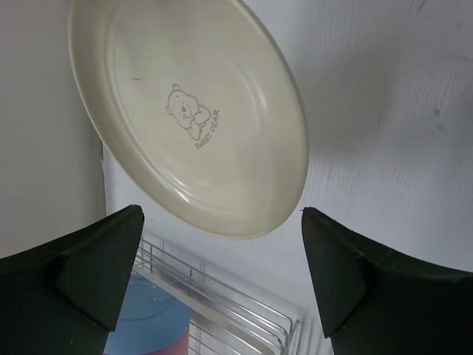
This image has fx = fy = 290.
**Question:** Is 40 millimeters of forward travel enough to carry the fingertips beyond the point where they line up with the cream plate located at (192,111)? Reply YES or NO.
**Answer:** NO

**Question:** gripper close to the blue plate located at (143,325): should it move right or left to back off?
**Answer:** right

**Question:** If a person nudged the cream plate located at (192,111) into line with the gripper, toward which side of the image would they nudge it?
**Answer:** right

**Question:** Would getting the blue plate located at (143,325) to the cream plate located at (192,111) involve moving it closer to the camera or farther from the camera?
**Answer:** closer

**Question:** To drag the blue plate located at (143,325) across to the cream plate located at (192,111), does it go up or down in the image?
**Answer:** up

